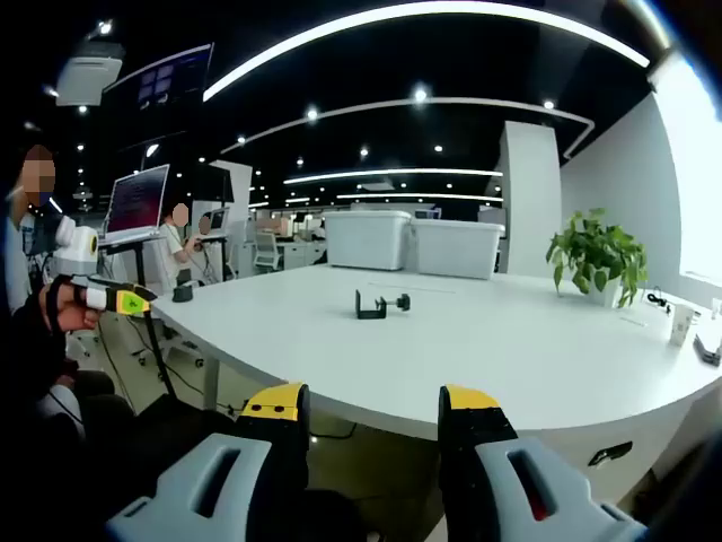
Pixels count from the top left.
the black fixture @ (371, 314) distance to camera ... 47 cm.
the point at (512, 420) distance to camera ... 16 cm.
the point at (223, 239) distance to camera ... 175 cm.
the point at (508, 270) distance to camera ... 262 cm.
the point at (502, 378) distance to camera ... 24 cm.
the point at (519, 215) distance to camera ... 250 cm.
